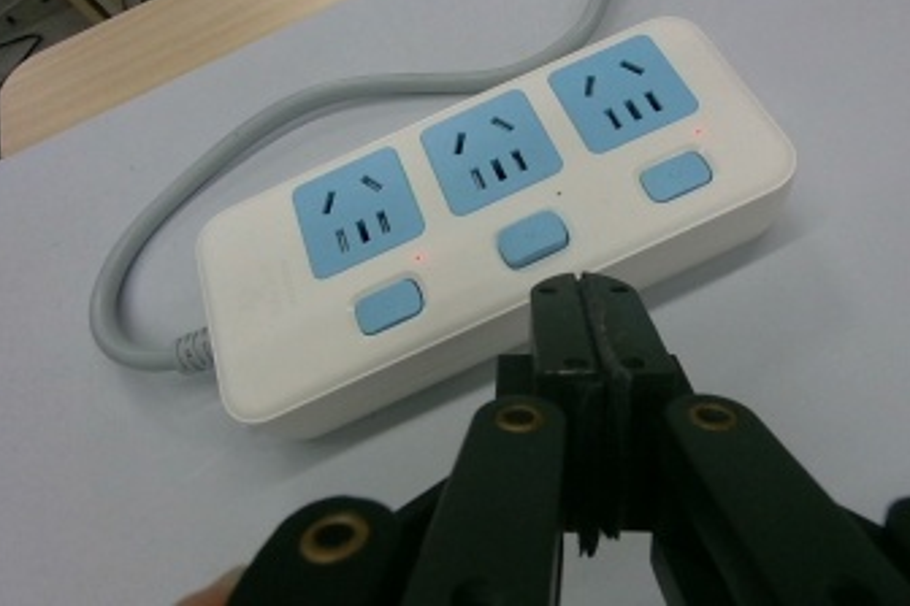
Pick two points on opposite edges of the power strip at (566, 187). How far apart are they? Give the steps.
Actual span ≈ 16.4 cm
Edge pixels: (214, 348), (756, 101)
Apparent span = √((756 − 214)² + (348 − 101)²) = 596 px
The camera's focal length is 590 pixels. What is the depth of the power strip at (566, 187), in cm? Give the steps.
Depth = focal length × actual span ÷ apparent span = 590 × 16.4 ÷ 596 = 16.2 cm
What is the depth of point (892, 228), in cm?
17.4
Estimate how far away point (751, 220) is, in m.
0.16
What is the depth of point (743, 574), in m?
0.05
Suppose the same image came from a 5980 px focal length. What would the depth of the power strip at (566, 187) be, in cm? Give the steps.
Depth = focal length × actual span ÷ apparent span = 5980 × 16.4 ÷ 596 = 164.6 cm
